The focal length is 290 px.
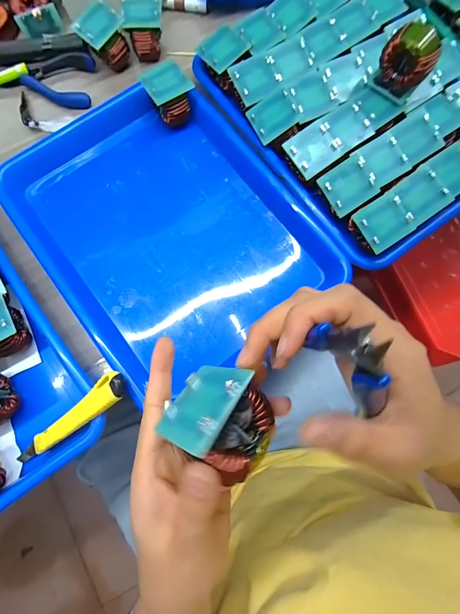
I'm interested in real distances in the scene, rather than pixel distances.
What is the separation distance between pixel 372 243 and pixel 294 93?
17.9 cm

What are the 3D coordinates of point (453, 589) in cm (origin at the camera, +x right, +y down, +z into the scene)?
(12.4, 15.7, 16.1)

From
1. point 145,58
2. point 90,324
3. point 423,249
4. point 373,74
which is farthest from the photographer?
point 423,249

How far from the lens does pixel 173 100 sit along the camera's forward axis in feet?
1.046

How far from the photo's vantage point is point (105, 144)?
35.2cm

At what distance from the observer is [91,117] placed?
1.090 feet

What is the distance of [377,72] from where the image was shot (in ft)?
1.018

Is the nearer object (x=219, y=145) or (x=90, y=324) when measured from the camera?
(x=90, y=324)

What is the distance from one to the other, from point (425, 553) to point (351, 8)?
0.519 meters

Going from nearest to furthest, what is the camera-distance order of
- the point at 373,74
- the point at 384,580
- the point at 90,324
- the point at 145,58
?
the point at 384,580, the point at 90,324, the point at 373,74, the point at 145,58

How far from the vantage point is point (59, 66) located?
0.367 m

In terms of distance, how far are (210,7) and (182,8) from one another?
3.8 cm

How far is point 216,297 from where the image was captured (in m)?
0.313

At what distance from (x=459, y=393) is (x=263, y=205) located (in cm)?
130.8

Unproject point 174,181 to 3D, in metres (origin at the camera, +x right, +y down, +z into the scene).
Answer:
(-0.066, -0.147, 0.343)

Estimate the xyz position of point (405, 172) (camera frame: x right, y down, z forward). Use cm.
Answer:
(17.5, -13.4, 29.1)

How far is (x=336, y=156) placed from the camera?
29.6cm

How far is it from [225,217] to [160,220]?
7.4 cm

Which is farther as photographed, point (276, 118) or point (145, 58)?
point (145, 58)

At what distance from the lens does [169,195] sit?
0.340 m

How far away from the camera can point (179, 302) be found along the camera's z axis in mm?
313

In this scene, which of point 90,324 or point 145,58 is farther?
point 145,58

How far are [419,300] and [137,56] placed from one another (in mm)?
606
